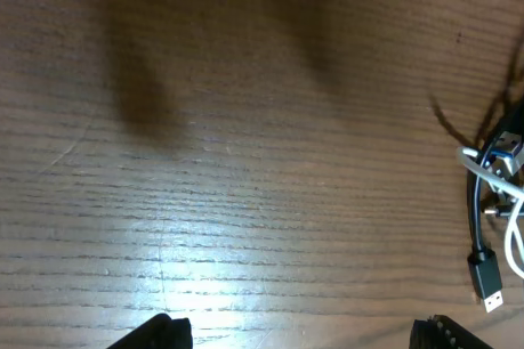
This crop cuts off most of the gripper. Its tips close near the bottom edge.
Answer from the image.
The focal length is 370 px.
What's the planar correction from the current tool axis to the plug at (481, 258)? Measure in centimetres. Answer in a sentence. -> The sideways and vertical offset from the gripper's axis to the plug at (481, 258) is 9.9 centimeters to the right and 4.4 centimeters down.
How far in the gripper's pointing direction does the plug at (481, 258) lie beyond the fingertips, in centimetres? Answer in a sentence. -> Along the gripper's pointing direction, the plug at (481, 258) lies ahead of the fingertips by 10.0 centimeters.
